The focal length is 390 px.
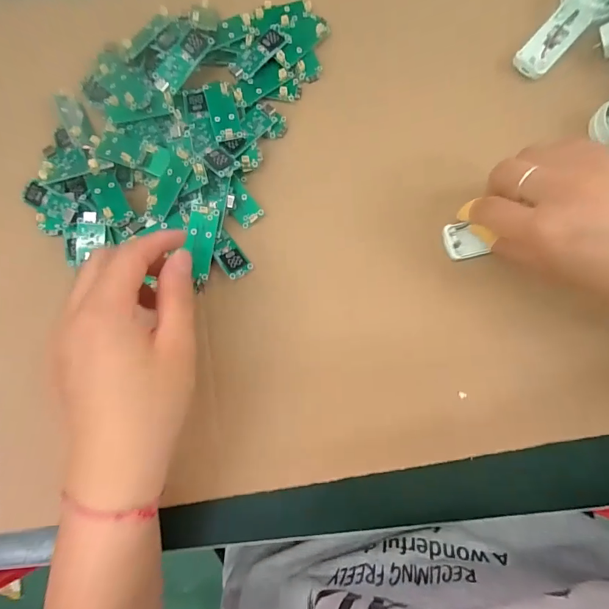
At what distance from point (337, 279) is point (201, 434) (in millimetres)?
136

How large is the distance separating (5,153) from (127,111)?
0.103m

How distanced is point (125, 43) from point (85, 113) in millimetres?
59

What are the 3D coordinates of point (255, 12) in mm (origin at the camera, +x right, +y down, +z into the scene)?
(-36, -217, 289)

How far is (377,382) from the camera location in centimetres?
26.5

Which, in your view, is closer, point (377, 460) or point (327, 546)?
point (377, 460)

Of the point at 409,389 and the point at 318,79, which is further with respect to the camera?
the point at 318,79

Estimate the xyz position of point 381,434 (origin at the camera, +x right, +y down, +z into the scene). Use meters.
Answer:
(0.050, 0.085, 0.256)

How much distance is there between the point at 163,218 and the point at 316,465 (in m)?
0.193

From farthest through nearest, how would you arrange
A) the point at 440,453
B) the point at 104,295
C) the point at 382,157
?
1. the point at 382,157
2. the point at 440,453
3. the point at 104,295

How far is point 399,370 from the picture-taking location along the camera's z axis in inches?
10.46

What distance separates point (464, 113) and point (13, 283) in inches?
13.84

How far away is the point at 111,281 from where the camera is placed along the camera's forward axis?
0.608ft

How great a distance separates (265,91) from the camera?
0.930 ft

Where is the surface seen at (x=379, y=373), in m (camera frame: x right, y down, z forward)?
(0.051, 0.047, 0.266)

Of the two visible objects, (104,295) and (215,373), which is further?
(215,373)

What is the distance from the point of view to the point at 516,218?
211mm

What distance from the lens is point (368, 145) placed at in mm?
283

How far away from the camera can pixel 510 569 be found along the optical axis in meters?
0.254

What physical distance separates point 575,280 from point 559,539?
0.210 meters

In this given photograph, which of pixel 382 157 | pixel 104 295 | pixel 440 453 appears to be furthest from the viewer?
pixel 382 157

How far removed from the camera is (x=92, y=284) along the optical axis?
183 mm

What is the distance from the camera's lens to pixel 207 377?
25.3 centimetres
